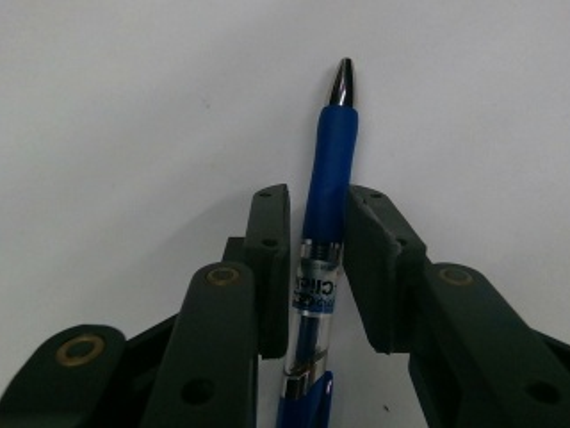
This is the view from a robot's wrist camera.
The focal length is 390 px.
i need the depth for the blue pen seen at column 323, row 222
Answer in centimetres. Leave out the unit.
10.1

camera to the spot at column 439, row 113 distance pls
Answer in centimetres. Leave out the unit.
11.5

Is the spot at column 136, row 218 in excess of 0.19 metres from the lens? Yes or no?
no

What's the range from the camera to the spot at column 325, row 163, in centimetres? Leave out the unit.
10.2

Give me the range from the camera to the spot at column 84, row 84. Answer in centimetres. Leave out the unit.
12.0

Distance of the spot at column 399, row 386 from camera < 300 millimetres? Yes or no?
yes

